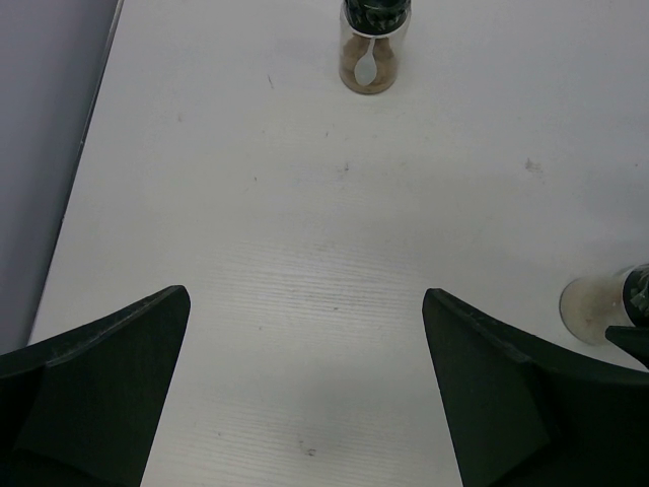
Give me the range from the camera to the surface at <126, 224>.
approx. 40.6 cm
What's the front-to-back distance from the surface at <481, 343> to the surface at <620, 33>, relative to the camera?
approx. 34.1 cm
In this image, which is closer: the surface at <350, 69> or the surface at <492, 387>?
the surface at <492, 387>
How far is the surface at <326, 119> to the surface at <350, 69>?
approx. 5.5 cm
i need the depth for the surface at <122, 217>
approx. 40.8 cm
